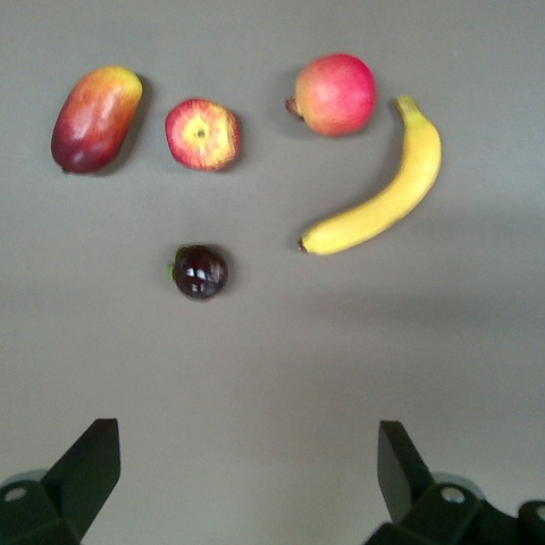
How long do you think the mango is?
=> Looks like 118 mm.
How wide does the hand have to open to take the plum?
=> roughly 59 mm
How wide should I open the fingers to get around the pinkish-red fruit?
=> Maybe 81 mm.
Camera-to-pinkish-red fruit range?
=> Somewhere near 402 mm.
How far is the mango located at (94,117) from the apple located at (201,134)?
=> Estimated: 109 mm.
